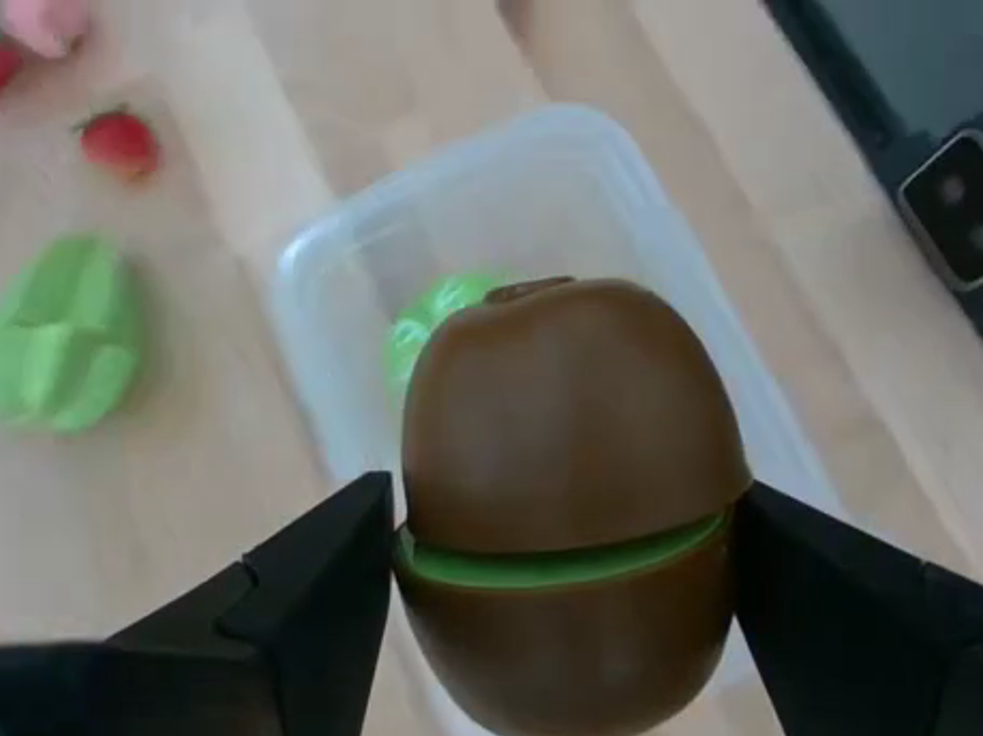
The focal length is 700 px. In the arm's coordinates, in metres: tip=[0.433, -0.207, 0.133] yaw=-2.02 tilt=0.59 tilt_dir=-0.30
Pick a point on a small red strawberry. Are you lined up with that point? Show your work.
Small red strawberry: pixel (121, 146)
Where the gripper would land: (568, 512)
Error right in the image: about -0.178 m
Error up in the image: about 0.153 m
Image right, in the arm's axes = (cos(yaw), sin(yaw)) = (cos(-2.02), sin(-2.02)) = (-0.434, -0.901)
Image up, in the arm's axes = (-sin(yaw), cos(yaw)) = (0.901, -0.434)
Move = error right * image right + error up * image up = -0.178 * (-0.434, -0.901) + 0.153 * (0.901, -0.434) = (0.215, 0.094) m
Target = tip + move = (0.433, -0.207) + (0.215, 0.094) = (0.648, -0.113) m
Distance to move = sqrt(0.215^2 + 0.094^2) = 0.235 m
Lined up (within 0.02 m)? 0.235 >= 0.02, so no
